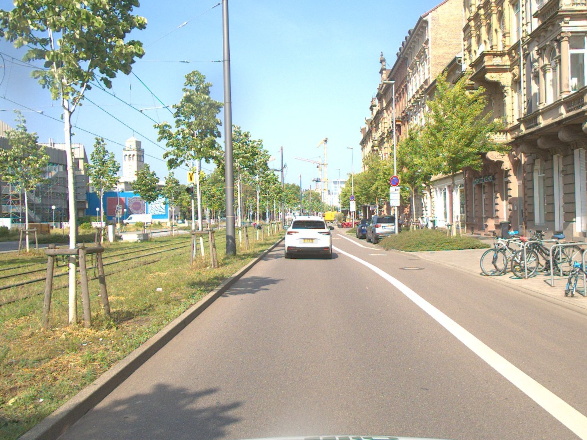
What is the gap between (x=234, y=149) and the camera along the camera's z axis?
2758 cm

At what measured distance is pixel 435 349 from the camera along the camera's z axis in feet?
22.8

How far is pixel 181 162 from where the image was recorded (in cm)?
1788

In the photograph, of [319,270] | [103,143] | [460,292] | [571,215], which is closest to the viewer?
[460,292]

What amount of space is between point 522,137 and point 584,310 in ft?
61.8

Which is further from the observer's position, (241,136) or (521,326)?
(241,136)

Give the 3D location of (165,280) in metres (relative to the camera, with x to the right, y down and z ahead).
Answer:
(-3.21, 1.44, 15.02)

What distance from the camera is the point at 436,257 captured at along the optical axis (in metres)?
22.0

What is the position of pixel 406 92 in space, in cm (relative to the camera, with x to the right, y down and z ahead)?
(1299, -1397, 6771)

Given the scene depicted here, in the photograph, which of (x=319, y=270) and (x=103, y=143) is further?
(x=103, y=143)

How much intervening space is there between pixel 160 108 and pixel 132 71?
15.5 meters

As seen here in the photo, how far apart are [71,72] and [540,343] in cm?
663

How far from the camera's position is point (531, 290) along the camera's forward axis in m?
11.8

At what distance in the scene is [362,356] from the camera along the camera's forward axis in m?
6.64

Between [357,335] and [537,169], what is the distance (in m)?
24.4

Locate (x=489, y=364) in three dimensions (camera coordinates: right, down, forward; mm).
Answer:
(2078, 1461, 6194)

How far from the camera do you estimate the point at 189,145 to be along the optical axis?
17.7 metres

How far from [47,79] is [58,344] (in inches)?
140

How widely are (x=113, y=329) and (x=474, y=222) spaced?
35.0 meters

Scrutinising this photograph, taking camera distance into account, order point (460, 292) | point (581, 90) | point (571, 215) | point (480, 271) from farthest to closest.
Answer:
1. point (571, 215)
2. point (581, 90)
3. point (480, 271)
4. point (460, 292)

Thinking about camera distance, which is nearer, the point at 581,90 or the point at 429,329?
the point at 429,329

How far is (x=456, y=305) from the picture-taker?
10.2 m

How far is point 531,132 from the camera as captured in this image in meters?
25.5
